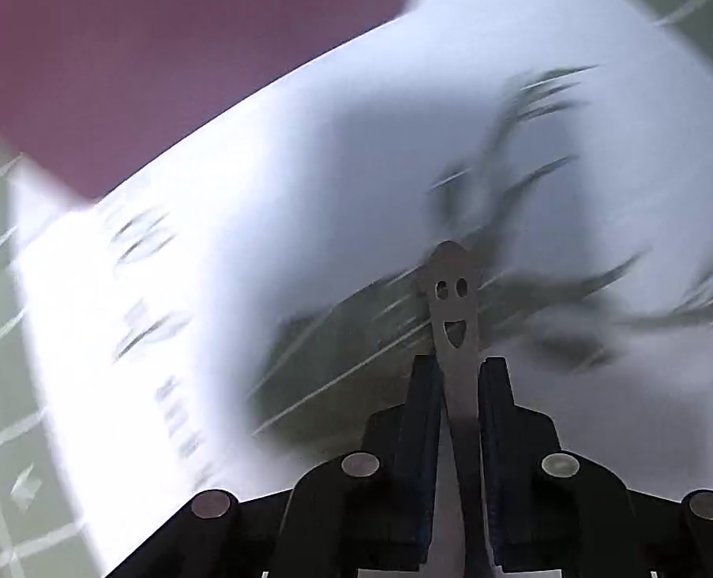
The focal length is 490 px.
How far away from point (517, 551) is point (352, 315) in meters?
0.090

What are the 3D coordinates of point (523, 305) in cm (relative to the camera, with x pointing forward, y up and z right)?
(13.3, -0.5, 4.7)

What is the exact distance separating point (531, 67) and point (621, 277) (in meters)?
0.086

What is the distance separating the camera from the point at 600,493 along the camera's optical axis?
68 millimetres

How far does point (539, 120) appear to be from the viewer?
149mm

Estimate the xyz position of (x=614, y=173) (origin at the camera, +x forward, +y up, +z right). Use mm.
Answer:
(137, 37, 82)

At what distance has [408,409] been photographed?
0.101 m

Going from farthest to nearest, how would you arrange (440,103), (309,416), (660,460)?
(440,103), (309,416), (660,460)

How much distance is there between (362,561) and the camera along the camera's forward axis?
0.073m

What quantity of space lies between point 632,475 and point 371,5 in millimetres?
188

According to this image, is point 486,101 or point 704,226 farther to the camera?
point 486,101

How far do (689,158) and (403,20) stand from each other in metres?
0.126

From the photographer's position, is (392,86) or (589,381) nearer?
(589,381)

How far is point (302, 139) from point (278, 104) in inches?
0.88

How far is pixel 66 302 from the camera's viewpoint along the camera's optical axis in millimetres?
180

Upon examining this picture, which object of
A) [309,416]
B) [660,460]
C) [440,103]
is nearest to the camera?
[660,460]

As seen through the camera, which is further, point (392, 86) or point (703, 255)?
point (392, 86)

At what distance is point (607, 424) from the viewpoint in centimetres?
11.6

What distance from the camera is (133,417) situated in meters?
0.156

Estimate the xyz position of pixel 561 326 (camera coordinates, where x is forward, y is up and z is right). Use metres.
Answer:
(0.128, -0.011, 0.057)

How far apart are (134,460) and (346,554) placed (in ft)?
0.373

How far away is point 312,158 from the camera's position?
0.549 ft

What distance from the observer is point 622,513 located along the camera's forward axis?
0.062 meters
